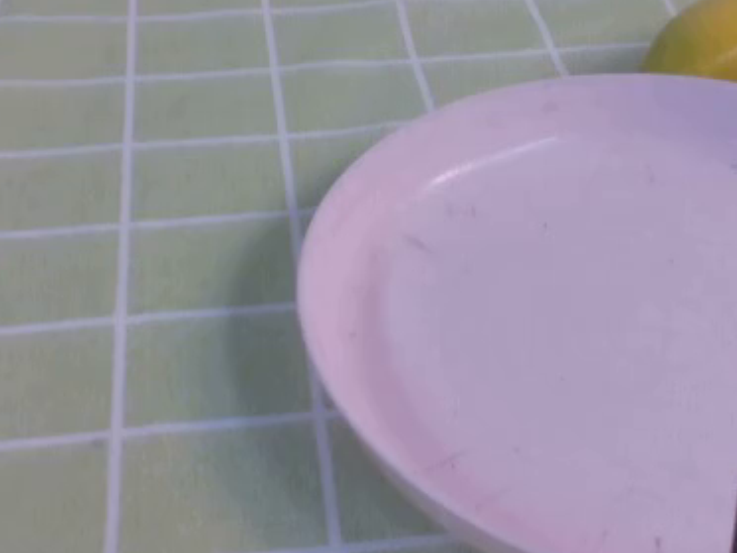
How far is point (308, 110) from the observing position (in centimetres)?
39.4

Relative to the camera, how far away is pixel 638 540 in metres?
0.260

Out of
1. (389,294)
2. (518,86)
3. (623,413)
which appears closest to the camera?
(623,413)

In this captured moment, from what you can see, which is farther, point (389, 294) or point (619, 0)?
point (619, 0)

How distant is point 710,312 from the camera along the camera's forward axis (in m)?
0.314

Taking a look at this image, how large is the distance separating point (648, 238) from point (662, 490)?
91 millimetres

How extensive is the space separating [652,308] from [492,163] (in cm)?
7.2

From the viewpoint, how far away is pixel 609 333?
1.011 ft

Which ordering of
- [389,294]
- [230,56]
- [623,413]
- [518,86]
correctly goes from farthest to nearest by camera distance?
1. [230,56]
2. [518,86]
3. [389,294]
4. [623,413]

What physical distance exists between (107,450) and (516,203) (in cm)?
13.9

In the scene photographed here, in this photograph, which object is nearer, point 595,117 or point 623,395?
point 623,395

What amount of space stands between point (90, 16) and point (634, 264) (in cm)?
22.6

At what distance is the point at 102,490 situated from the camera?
27.4 centimetres

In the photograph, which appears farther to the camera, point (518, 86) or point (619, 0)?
point (619, 0)

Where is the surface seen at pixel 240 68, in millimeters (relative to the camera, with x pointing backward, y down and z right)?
(-414, -72, -44)

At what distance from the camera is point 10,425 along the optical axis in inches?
11.40

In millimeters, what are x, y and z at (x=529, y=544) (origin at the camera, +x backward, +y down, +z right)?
(-240, 54, 32)

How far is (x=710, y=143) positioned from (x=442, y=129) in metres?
0.084

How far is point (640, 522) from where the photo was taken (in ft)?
0.864

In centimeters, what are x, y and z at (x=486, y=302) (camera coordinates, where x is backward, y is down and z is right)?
(-31.8, 0.7, 3.1)

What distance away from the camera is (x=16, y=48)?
1.389 feet

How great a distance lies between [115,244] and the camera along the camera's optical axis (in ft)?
1.122

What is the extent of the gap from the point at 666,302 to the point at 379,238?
0.080 metres
